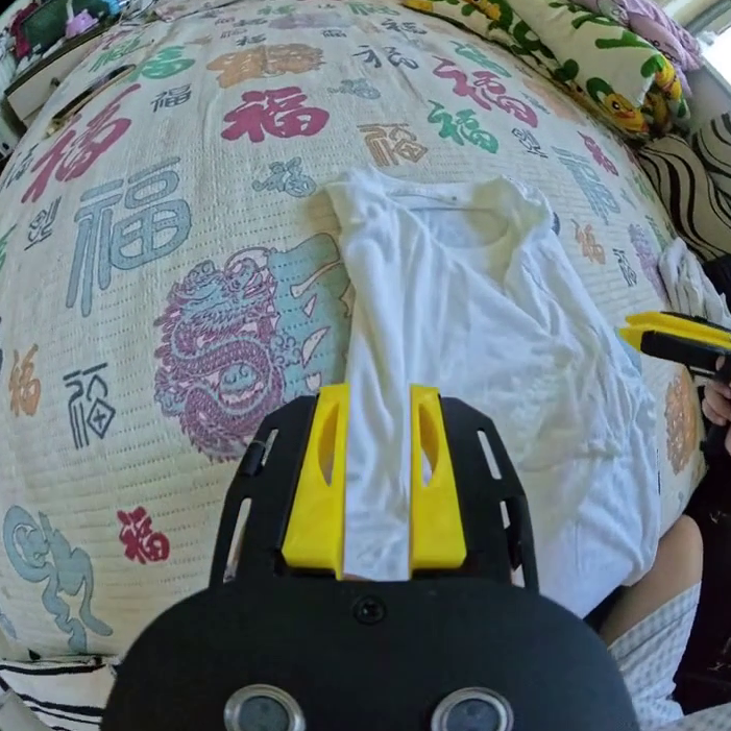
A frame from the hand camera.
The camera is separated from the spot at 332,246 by 267 millimetres.
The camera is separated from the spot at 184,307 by 227 millimetres.
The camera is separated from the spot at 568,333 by 299 millimetres.
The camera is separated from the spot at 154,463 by 192 millimetres.
